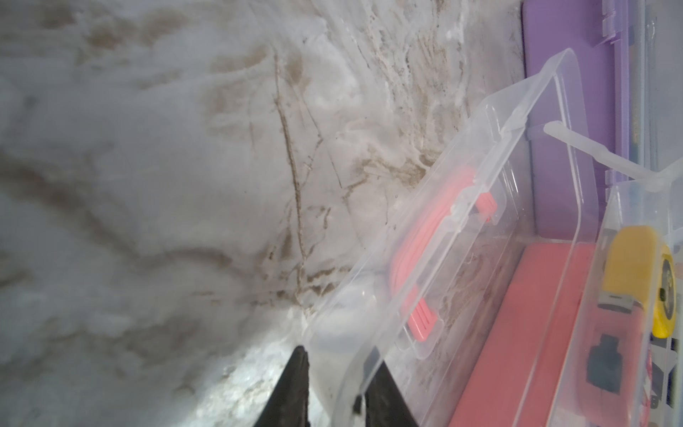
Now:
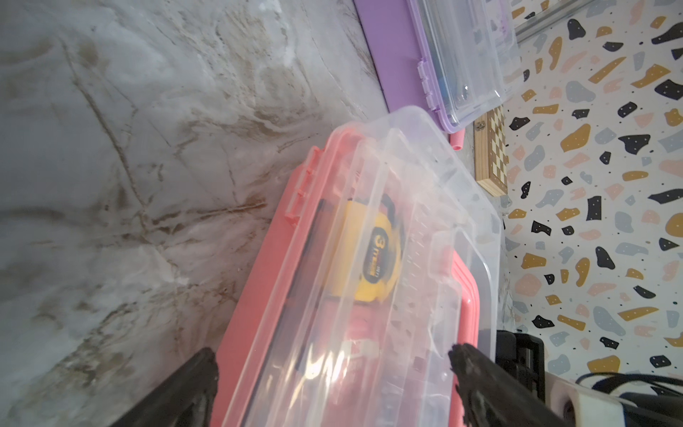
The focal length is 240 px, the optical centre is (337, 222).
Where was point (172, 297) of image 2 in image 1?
hidden
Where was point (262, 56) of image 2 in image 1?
[438, 91]
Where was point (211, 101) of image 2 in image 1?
[385, 138]
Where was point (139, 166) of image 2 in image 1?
[309, 208]
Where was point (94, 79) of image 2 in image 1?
[292, 99]
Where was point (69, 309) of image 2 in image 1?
[209, 381]
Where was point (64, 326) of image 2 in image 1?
[200, 403]
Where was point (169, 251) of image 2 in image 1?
[314, 317]
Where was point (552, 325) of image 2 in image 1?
out of view
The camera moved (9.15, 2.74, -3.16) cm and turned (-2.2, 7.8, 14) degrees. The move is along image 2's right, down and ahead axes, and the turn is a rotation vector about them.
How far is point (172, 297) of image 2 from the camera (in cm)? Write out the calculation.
Same point in image 1: hidden, so can't triangulate
Estimated depth ≈ 15.4 cm
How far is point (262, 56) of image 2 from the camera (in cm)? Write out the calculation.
Same point in image 1: (438, 91)
Lens distortion: small, but non-square pixels can throw off triangulation
Estimated depth ≈ 21.1 cm
